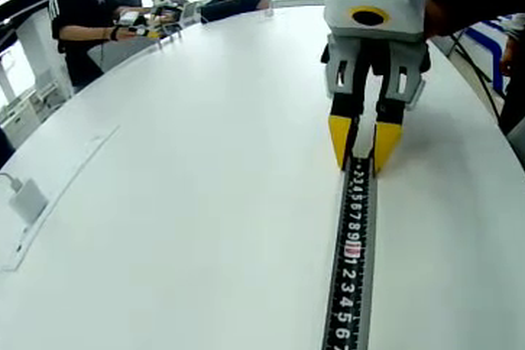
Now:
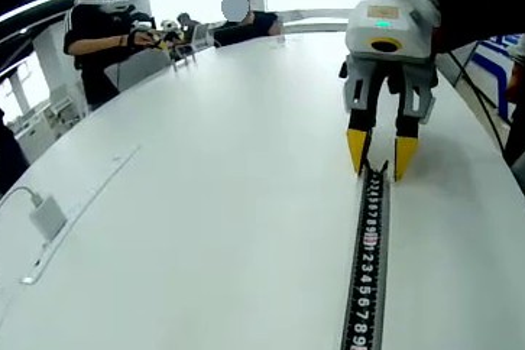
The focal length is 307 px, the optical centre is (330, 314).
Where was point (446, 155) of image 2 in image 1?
[438, 131]
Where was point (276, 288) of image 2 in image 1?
[261, 267]
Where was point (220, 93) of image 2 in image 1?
[205, 70]
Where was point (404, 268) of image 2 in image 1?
[395, 243]
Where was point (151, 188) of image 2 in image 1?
[133, 170]
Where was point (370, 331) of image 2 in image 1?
[360, 311]
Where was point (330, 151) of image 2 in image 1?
[317, 123]
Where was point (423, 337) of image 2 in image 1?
[415, 316]
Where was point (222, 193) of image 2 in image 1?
[204, 170]
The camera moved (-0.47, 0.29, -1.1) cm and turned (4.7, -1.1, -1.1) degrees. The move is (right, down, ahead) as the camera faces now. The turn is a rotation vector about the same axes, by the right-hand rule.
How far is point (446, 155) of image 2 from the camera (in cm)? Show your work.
Same point in image 1: (438, 131)
Lens distortion: too large to triangulate
Depth ≈ 34.1 cm
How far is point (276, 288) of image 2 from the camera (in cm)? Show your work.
Same point in image 1: (261, 267)
Lens distortion: small
Without the rotation = (261, 267) rotated by (-4.7, 1.1, 1.1) degrees = (268, 291)
Disparity in x = 268 - 276 = -8 px, too small to triangulate
Depth ≈ 23.2 cm
